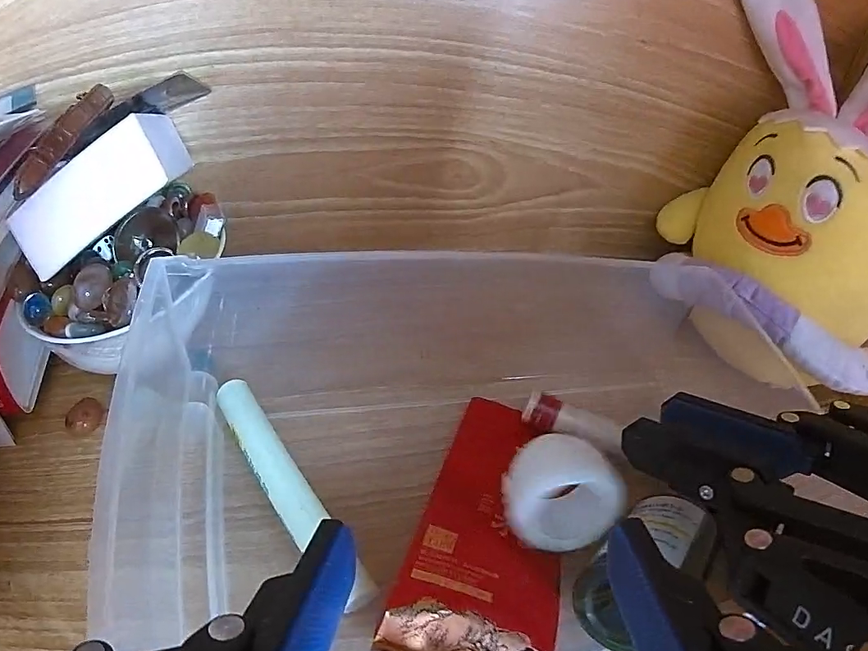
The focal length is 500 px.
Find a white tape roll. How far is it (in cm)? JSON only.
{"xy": [563, 494], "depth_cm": 16.5}
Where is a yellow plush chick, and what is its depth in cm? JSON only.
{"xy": [804, 231], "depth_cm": 22.6}
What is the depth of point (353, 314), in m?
0.196
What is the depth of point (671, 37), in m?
0.230
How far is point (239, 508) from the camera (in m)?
0.177
